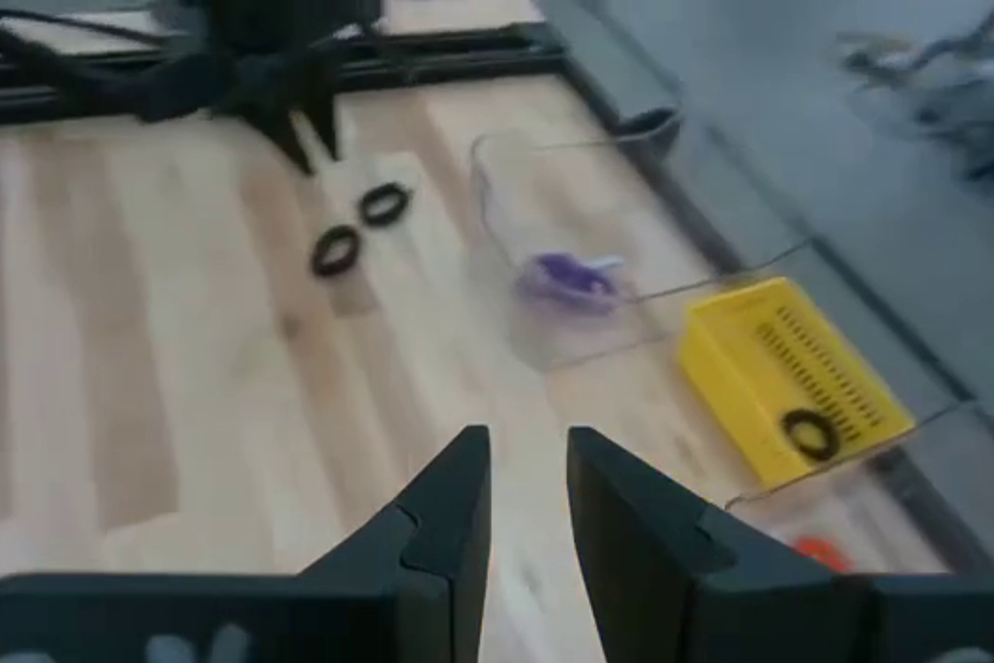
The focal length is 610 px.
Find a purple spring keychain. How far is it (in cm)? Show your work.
Location: (563, 279)
Edge pixels: (520, 279), (616, 286)
Apparent size = √((616 - 520)² + (286 - 279)²) = 96 px
Physical size ≈ 8.2 cm
Depth = focal length × physical size / apparent size = 610 × 8.2 / 96 = 52.1 cm
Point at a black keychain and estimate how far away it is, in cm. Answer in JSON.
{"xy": [328, 266], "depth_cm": 49.9}
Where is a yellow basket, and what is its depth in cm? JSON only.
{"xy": [767, 358], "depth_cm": 52.2}
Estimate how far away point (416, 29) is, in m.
0.734
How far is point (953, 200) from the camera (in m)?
2.318
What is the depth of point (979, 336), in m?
1.899
